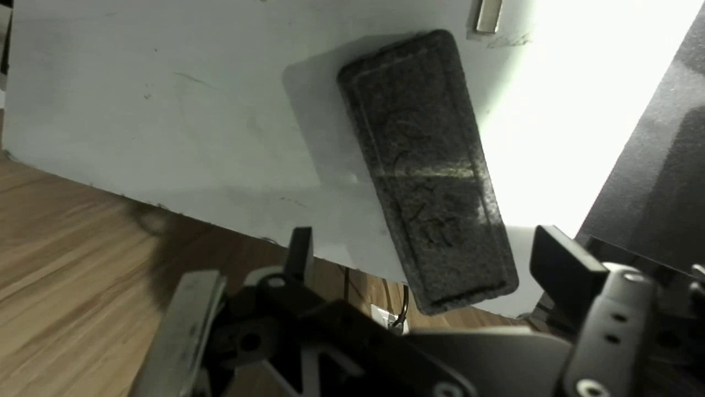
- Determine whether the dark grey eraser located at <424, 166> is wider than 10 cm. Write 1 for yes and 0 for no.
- 0
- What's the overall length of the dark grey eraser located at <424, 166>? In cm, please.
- About 13.5 cm.
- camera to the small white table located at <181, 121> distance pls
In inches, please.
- It's 8.2 in away.
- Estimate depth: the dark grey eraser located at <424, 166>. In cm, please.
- Looks like 19.7 cm.
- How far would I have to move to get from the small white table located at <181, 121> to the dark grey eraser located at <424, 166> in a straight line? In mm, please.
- I get 127 mm.
